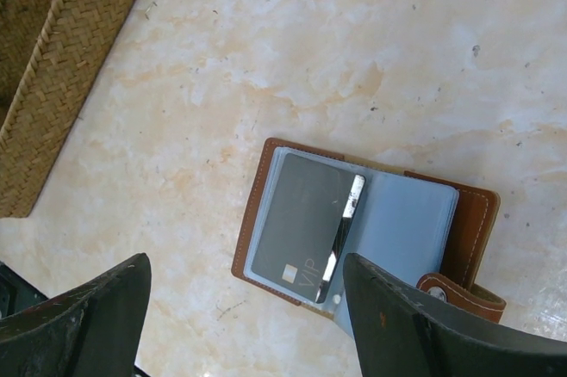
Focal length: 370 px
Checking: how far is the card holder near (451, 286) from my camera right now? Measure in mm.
160 millimetres
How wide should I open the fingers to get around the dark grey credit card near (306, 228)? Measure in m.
0.053 metres
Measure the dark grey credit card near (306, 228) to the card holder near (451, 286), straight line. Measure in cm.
9.7 centimetres
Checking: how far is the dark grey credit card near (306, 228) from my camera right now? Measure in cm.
23.8 centimetres
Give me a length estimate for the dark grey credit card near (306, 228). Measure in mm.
84 millimetres
